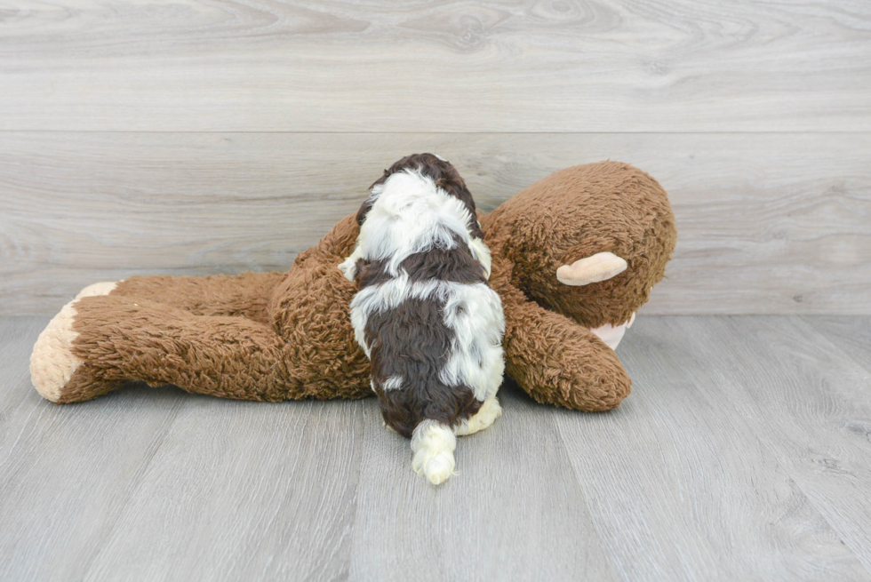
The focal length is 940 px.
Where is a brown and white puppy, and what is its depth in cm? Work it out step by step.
Pixel: (427, 308)
Edge pixels: (411, 156), (445, 476)
Size in pixels = √((445 − 411)² + (476 − 156)²) = 322 px
Physical size ≈ 27.7 cm
Distance from the camera = focal length × physical size ÷ size in pixels = 940 × 27.7 ÷ 322 = 80.9 cm
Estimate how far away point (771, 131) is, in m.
1.021
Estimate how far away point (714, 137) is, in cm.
101.8
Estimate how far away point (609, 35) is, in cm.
97.6
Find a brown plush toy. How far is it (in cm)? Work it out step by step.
Pixel: (310, 330)
Edge pixels: (30, 362), (666, 259)
Size in pixels = √((666 − 30)² + (362 − 259)²) = 644 px
Physical size ≈ 59.4 cm
Distance from the camera = focal length × physical size ÷ size in pixels = 940 × 59.4 ÷ 644 = 86.7 cm
